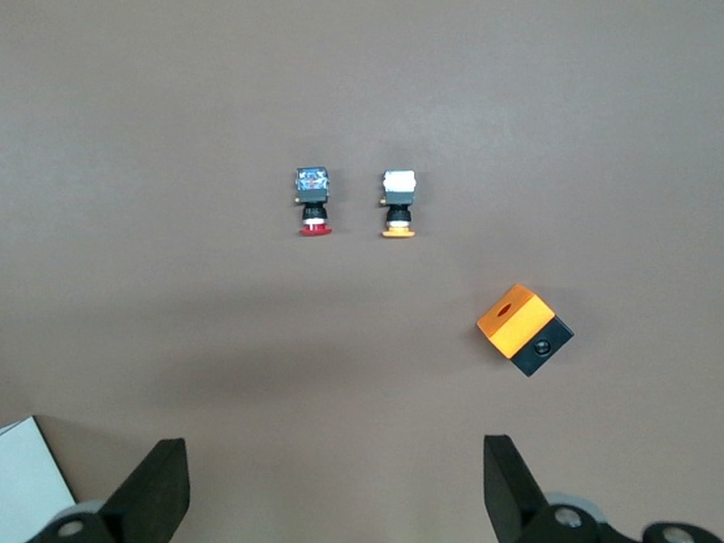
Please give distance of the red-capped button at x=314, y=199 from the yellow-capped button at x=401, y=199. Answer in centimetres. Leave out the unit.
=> 10.0
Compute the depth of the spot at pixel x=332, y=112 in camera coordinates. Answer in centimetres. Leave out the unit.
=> 59.1
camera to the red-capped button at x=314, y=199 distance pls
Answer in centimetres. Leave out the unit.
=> 58.0
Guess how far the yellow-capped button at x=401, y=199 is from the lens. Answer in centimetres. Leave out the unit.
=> 57.8
